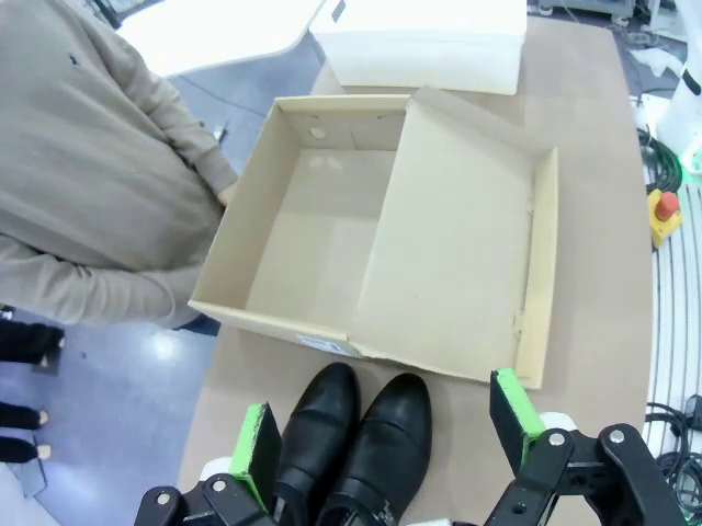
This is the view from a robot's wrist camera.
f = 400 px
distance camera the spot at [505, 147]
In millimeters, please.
523 mm
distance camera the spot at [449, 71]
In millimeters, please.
594 mm
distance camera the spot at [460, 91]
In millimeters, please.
631 mm
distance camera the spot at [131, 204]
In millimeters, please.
544 mm
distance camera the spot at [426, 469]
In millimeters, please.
414 mm
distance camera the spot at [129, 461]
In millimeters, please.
1539 mm
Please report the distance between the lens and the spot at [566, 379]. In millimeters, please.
427 mm
